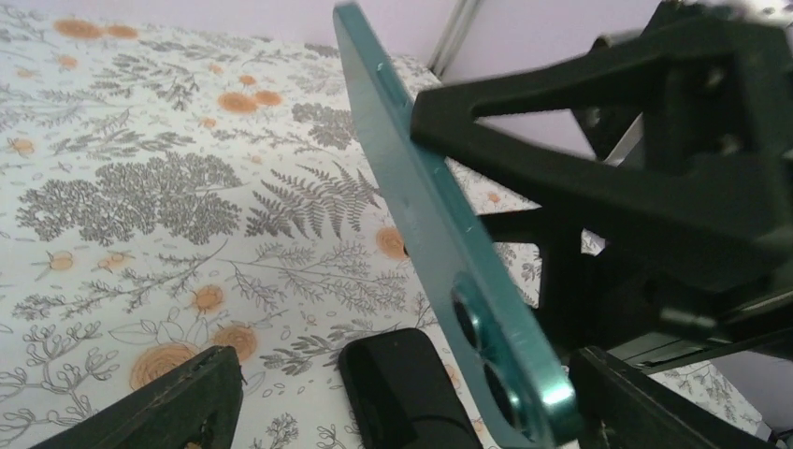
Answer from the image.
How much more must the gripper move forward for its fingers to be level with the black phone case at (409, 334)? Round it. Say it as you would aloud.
seventeen centimetres

